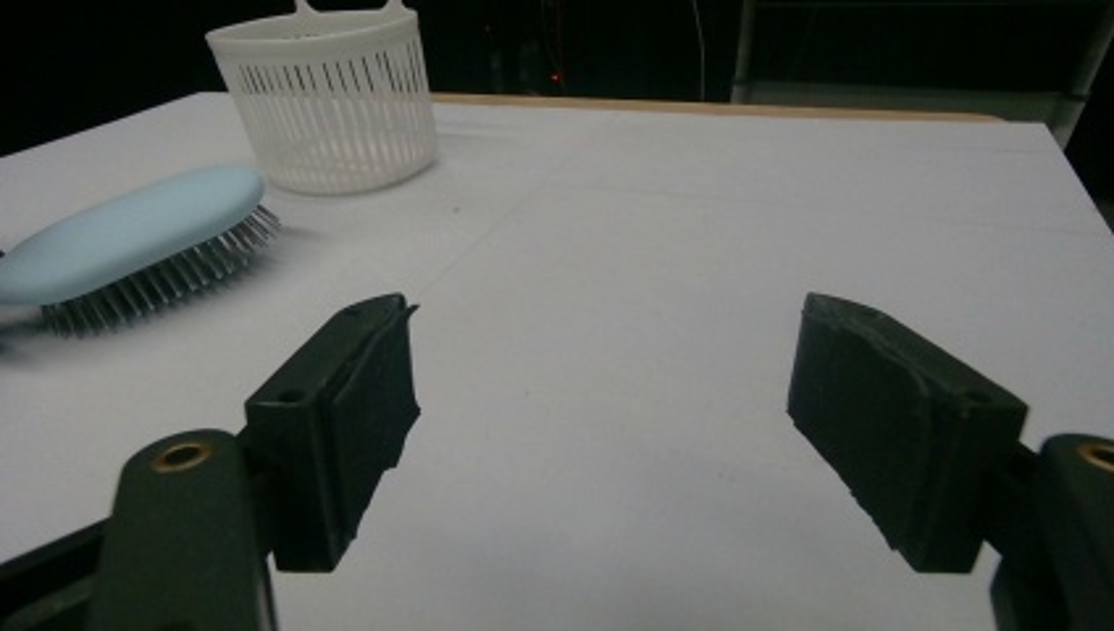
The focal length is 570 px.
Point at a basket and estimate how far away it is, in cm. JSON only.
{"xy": [321, 72], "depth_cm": 31.5}
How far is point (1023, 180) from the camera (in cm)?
30.7
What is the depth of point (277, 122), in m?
0.341
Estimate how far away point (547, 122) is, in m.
0.457
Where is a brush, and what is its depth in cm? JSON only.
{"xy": [148, 248], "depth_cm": 25.0}
